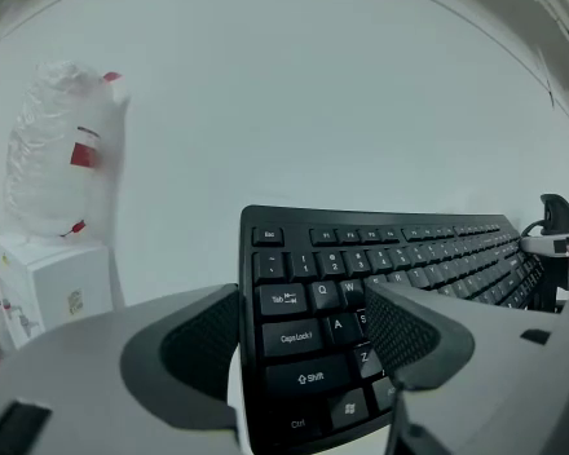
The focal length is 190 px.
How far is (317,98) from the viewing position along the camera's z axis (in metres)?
0.511

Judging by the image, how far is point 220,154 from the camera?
1.769 feet

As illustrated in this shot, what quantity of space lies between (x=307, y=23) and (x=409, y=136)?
1.838 ft

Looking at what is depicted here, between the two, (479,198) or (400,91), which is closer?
(400,91)

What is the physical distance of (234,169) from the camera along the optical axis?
1.790ft

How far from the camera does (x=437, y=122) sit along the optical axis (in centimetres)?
52.3

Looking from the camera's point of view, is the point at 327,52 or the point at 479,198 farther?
the point at 479,198

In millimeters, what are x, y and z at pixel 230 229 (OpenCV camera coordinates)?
(-155, 8, 570)

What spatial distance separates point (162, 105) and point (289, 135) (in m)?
0.437

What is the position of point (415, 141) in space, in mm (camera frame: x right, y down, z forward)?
(451, -284, 534)

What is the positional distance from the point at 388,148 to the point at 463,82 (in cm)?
58.1

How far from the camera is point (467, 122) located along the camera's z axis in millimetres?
522

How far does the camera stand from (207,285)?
23.40 inches

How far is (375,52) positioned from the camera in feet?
1.569

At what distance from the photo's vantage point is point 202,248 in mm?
579

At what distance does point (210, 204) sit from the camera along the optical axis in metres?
0.561

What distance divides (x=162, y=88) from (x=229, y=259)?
603 millimetres

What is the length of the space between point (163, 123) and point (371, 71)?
2.382 feet

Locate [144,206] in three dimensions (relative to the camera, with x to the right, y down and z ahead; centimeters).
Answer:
(-44.6, -5.1, 56.5)

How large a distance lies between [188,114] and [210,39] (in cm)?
30.0
